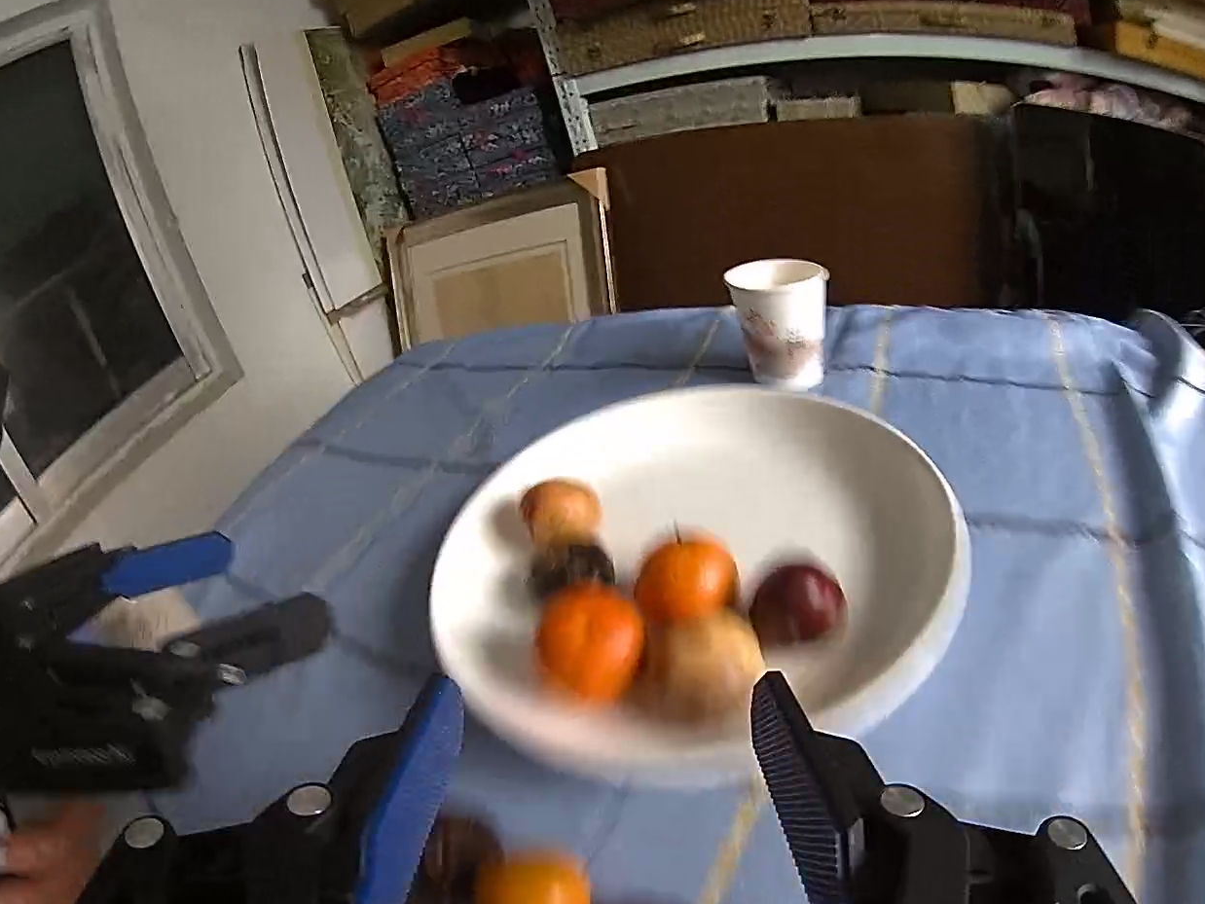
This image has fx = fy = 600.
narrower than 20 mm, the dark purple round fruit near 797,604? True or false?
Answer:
false
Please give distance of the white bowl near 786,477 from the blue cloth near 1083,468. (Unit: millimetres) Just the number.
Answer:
197
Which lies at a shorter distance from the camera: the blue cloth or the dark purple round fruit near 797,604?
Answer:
dark purple round fruit
